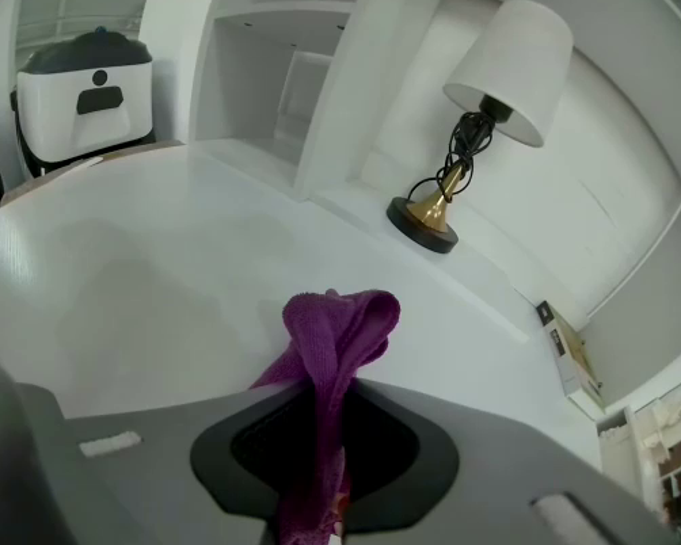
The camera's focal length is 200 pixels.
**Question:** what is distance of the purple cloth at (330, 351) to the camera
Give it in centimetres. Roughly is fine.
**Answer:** Around 10 centimetres.

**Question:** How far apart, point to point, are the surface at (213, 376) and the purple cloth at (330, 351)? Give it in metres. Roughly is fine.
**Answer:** roughly 0.07 metres

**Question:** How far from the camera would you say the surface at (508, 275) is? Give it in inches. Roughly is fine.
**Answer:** Somewhere near 15 inches.

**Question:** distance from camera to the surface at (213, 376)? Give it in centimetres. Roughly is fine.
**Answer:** I'd say 10 centimetres.

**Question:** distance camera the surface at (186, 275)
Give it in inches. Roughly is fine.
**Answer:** Roughly 5 inches from the viewpoint.

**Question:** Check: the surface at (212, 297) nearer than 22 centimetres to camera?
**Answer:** yep

